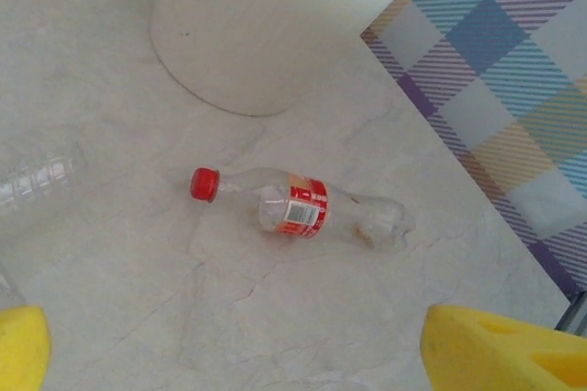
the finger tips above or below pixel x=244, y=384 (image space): above
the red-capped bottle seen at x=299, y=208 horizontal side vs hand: right
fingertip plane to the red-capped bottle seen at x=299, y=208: 11.1 in
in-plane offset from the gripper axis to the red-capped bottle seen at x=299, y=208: right: 2.5 in / down: 5.7 in
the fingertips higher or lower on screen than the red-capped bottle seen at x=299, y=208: lower
